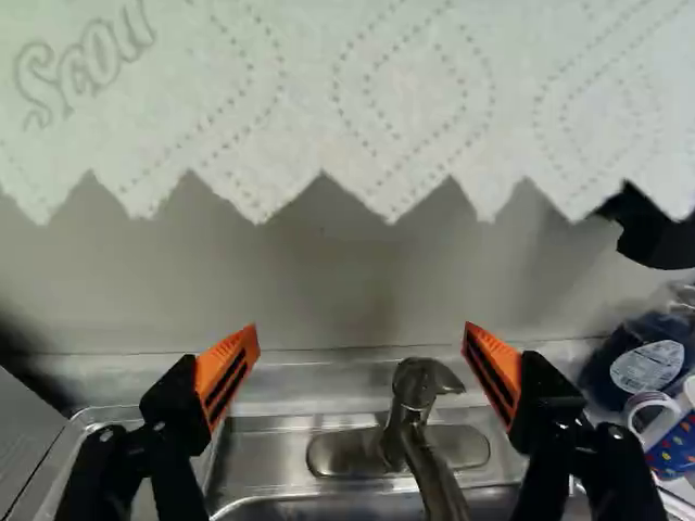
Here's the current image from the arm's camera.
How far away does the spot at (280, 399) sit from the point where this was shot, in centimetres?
~41.8 centimetres
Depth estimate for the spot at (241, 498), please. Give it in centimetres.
~32.6 centimetres
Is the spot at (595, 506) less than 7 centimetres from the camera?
No
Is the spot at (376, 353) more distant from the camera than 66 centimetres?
No
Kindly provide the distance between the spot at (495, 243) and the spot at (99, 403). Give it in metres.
~0.609 metres
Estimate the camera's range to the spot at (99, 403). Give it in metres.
~0.389 metres
